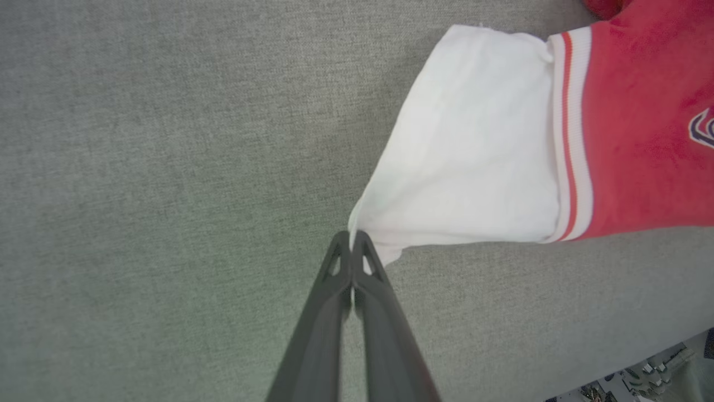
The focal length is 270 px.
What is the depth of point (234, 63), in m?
0.123
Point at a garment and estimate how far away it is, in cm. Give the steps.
Position in the image: (559, 127)
Edge pixels: (522, 34), (545, 241)
Size in the image = √((545 − 522)² + (241 − 34)²) = 208 px
Real size ≈ 9.4 cm
Distance from the camera = focal length × real size / size in the image = 270 × 9.4 / 208 = 12.2 cm
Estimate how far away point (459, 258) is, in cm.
14.5
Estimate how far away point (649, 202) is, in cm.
11.8
